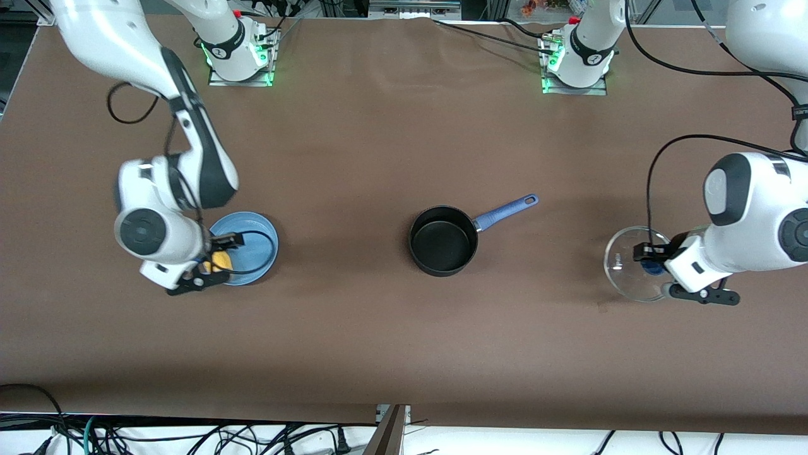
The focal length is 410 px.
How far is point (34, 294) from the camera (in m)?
1.053
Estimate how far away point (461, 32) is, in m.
1.298
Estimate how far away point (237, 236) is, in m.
0.902
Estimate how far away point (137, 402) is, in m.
0.970
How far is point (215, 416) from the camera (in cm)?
95.6
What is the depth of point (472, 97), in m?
1.242
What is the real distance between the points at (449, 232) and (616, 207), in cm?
46.6
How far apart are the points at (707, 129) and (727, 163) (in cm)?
75.9
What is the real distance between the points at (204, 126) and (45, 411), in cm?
84.5
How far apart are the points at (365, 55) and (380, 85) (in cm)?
11.9
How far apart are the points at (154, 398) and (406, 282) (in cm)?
65.6
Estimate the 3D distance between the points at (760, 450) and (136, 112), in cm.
185.5
